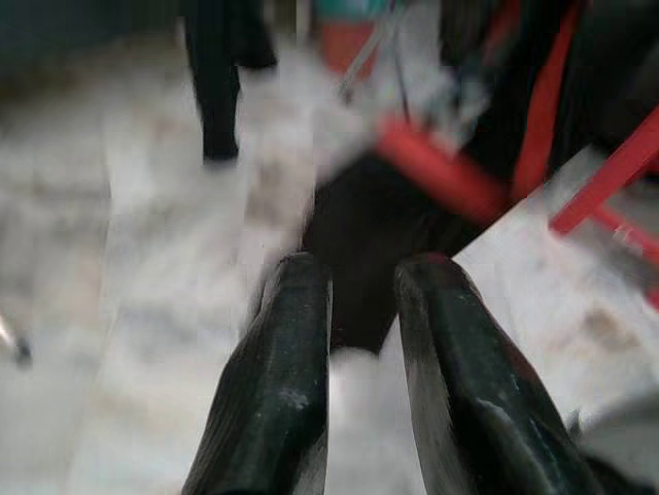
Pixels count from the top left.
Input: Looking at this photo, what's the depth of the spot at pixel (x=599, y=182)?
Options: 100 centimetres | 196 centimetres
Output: 100 centimetres
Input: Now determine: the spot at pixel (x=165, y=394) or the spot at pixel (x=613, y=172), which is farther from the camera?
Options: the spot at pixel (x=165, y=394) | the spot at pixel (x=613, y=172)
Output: the spot at pixel (x=613, y=172)
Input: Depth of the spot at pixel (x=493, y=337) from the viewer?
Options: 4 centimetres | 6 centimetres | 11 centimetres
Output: 6 centimetres
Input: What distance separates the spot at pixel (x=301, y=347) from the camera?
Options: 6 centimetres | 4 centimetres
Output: 6 centimetres
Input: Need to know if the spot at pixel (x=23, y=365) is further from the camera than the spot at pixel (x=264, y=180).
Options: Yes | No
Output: No
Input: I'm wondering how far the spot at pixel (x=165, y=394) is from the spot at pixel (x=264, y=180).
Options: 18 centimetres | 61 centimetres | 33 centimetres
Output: 61 centimetres
